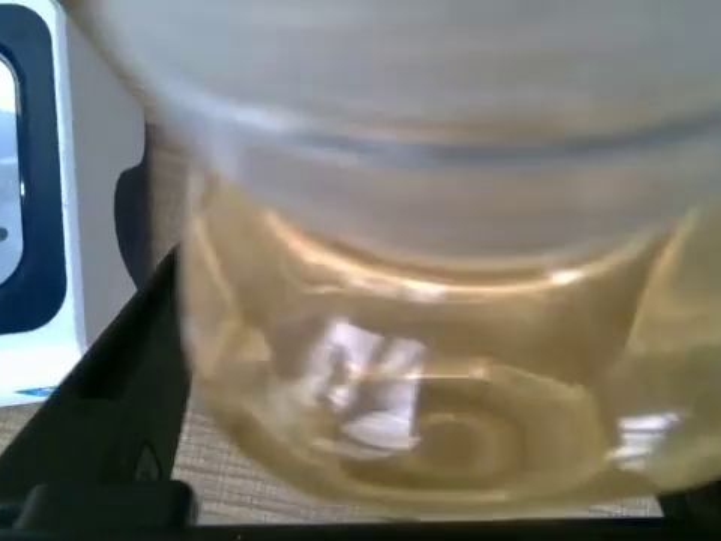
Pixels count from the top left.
**Question:** Estimate the true distance between the point at x=44, y=38 and the point at x=86, y=84. Tell me briefly.
**Answer:** Somewhere around 1.4 cm.

**Question:** Estimate the true distance between the point at x=14, y=411 and the point at x=35, y=301. Tell me briefly.
**Answer:** Somewhere around 7.6 cm.

**Question:** Estimate the true distance between the point at x=57, y=160 and the point at x=44, y=286. Tell me briefly.
**Answer:** Somewhere around 3.3 cm.

**Question:** What depth would a depth sensor at the camera report for the point at x=44, y=286? Tell me briefly.
**Answer:** Somewhere near 12.1 cm.

**Question:** What's the range from the camera to the point at x=35, y=301? Tell me briefly.
**Answer:** 12.0 cm, roughly.

**Question:** i need the depth for the point at x=44, y=38
Answer in a sentence.
**Answer:** It's roughly 12.8 cm from the lens.

**Question:** Checking: how far is the point at x=86, y=84 from my camera right now? Answer in a sentence.
**Answer:** Its depth is about 13.6 cm.

**Question:** Estimate the camera's range to the point at x=14, y=411. Tell me briefly.
**Answer:** Close to 16.9 cm.

